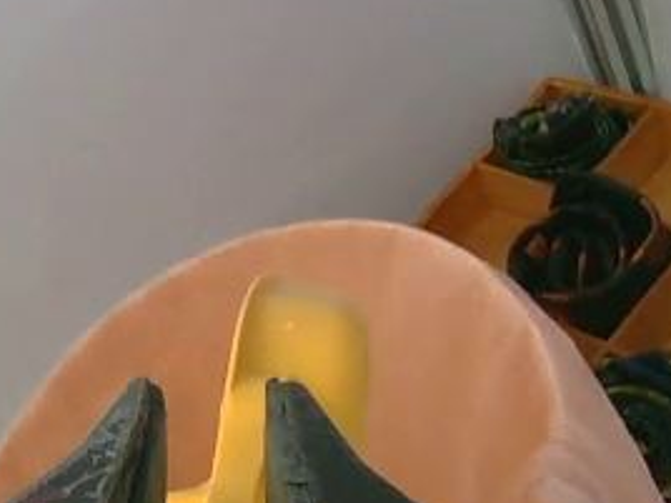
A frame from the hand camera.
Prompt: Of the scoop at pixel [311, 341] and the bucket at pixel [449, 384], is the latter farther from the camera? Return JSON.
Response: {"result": true}

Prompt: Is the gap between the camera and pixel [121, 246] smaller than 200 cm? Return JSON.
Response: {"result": true}

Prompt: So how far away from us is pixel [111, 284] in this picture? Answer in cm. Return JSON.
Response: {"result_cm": 62.1}

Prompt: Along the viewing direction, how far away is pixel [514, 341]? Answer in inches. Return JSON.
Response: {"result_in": 12.5}

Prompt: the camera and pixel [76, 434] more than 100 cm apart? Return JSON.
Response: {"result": false}

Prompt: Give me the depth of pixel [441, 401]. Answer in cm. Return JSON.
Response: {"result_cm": 40.7}

